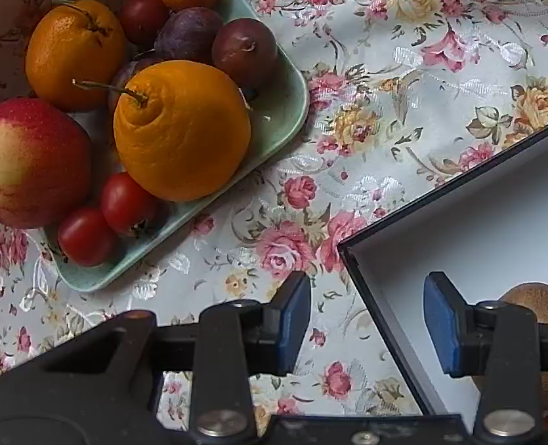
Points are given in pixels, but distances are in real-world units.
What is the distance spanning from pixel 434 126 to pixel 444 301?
13.2cm

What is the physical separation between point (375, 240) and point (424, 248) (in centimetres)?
2.5

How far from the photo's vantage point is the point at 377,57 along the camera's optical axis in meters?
0.232

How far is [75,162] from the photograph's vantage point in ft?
0.800

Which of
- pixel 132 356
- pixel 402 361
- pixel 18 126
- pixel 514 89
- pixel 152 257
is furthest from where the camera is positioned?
pixel 152 257

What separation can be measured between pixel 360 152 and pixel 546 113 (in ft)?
0.300

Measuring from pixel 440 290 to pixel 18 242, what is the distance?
0.919ft

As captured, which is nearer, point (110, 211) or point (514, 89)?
point (514, 89)

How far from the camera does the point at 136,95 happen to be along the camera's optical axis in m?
0.192

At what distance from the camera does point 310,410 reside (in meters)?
0.218

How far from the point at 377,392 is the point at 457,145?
0.119 metres

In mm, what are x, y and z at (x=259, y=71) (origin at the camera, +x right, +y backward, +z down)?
(-8, -228, -72)

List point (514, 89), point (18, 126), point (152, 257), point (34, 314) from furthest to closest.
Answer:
1. point (34, 314)
2. point (152, 257)
3. point (18, 126)
4. point (514, 89)

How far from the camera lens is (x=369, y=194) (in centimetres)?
22.3

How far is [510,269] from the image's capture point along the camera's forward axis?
0.635 feet

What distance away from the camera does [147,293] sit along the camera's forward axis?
257 millimetres

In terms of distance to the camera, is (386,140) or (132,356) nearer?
(132,356)

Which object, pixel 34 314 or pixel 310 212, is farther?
pixel 34 314

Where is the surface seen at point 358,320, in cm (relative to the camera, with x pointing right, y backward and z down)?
(3.7, -21.6, 4.5)

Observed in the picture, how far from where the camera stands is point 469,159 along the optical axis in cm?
20.9

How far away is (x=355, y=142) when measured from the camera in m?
0.227

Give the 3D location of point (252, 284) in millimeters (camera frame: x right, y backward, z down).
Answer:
(-11, -236, 30)
